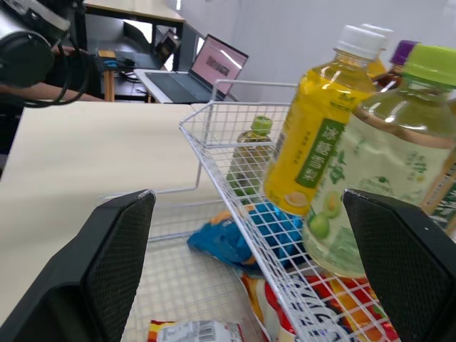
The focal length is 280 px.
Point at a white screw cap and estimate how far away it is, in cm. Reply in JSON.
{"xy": [358, 42], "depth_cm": 18.2}
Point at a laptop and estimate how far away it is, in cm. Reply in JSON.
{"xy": [219, 60], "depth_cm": 121.3}
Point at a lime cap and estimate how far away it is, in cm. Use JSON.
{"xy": [431, 63], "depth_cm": 14.0}
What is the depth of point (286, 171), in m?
0.227
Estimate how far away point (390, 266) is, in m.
0.075
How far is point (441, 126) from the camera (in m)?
0.145
